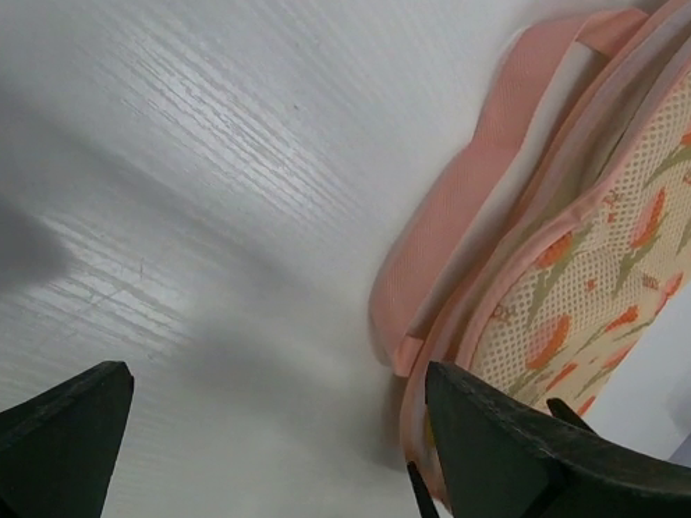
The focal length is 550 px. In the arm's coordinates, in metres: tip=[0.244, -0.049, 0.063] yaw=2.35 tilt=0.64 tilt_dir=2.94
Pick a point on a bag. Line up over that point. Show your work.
Bag: at (629, 248)
Going straight down, the gripper lands at: (193, 284)
Offset right in the image ~ 0.197 m
Offset up in the image ~ -0.017 m (measured in the arm's xy plane; from this camera angle, the point appears above the landing spot)
Image right, in the arm's axes = (cos(yaw), sin(yaw)) = (cos(2.35), sin(2.35)) = (-0.703, 0.711)
Image up, in the arm's axes = (-sin(yaw), cos(yaw)) = (-0.711, -0.703)
Move = offset right * image right + offset up * image up = 0.197 * (-0.703, 0.711) + (-0.017) * (-0.711, -0.703) = (-0.126, 0.152) m
New position = tip + move = (0.244, -0.049) + (-0.126, 0.152) = (0.118, 0.103) m
Distance to move = sqrt((-0.126)**2 + 0.152**2) = 0.197 m
Lined up before moving (within 0.02 m)? 0.197 >= 0.02, so no
